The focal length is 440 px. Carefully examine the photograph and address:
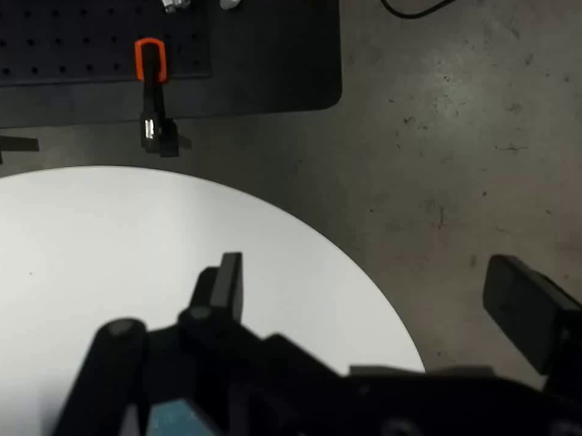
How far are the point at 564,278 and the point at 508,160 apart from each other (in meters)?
0.443

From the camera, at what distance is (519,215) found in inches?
55.88

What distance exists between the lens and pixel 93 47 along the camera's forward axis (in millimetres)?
487

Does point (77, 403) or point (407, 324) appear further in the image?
point (407, 324)

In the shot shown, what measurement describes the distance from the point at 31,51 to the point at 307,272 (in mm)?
407

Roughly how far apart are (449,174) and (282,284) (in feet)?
3.122

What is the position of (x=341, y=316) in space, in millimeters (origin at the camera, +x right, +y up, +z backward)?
(68, -133, -600)

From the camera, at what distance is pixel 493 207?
1.400m

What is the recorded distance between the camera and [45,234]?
1.684ft

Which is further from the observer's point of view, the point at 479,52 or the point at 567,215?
the point at 567,215

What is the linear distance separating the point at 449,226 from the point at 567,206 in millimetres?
404

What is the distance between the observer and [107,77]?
49.4 cm

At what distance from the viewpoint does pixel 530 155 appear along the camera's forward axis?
4.595ft

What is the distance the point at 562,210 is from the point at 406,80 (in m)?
0.664

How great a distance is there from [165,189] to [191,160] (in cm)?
72.9

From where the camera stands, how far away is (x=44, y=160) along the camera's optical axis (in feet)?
3.807

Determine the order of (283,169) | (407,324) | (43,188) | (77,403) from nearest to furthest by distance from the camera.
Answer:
(77,403)
(43,188)
(283,169)
(407,324)

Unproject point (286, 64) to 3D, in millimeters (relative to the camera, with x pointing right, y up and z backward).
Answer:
(-6, 181, -525)

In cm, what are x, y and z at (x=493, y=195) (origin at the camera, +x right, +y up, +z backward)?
(62.4, 6.8, -139.5)

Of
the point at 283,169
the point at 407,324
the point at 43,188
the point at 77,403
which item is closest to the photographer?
the point at 77,403

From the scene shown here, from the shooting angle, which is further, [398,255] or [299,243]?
[398,255]

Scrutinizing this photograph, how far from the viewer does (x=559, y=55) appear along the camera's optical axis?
4.504ft

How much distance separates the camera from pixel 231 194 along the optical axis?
540 mm
